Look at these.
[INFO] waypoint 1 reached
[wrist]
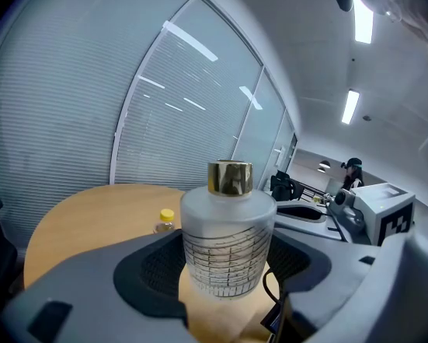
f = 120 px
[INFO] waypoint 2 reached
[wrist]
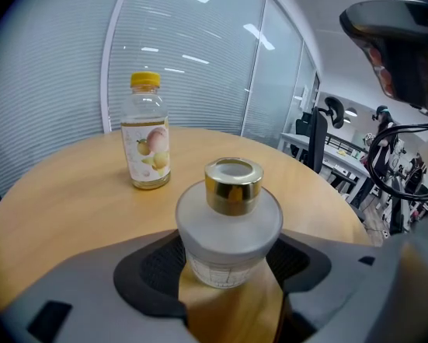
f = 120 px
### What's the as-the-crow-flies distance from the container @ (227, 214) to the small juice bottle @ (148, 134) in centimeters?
14.3

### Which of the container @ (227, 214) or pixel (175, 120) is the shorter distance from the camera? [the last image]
container @ (227, 214)

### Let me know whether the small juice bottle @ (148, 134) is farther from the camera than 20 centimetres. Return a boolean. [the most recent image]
False

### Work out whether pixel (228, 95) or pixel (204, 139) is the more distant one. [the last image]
pixel (228, 95)

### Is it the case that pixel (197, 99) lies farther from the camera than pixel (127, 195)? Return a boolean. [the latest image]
True

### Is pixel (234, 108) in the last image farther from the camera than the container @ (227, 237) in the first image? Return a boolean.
True

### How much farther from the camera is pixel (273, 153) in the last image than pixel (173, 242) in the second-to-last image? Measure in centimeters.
39.1

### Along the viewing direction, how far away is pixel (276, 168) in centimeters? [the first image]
256.5

